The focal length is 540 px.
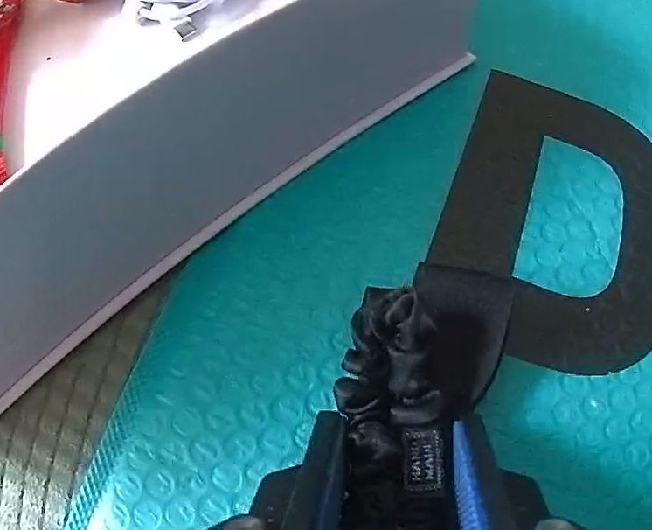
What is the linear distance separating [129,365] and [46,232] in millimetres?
56

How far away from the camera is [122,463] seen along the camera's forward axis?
0.15 m

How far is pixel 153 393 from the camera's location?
16.4 cm

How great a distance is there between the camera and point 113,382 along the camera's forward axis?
168mm

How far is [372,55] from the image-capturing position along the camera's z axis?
17.8cm

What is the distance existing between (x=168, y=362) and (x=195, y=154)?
0.217ft

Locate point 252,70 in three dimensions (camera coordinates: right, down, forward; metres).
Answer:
(-0.022, -0.056, 0.148)

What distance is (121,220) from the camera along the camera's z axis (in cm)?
15.3

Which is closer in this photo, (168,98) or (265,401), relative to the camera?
(168,98)

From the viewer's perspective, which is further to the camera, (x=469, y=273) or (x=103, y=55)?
(x=103, y=55)

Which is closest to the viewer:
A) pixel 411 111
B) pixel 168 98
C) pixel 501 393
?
pixel 168 98

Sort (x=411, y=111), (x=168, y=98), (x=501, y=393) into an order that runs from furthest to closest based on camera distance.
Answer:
(x=411, y=111), (x=501, y=393), (x=168, y=98)

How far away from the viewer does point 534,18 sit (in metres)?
0.24

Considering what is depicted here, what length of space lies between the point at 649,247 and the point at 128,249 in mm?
185

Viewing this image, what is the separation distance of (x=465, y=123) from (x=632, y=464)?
0.469 ft

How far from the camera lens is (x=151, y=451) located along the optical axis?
155 millimetres

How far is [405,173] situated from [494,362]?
80 millimetres

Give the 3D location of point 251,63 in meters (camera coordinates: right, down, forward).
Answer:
(-0.022, -0.057, 0.146)

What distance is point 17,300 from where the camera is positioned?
14.2cm

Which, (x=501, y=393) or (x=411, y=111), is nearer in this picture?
(x=501, y=393)

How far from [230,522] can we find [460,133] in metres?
0.17

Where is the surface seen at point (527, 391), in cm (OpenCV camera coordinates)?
(6.2, 4.0, 15.7)

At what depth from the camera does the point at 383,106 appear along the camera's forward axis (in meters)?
0.20
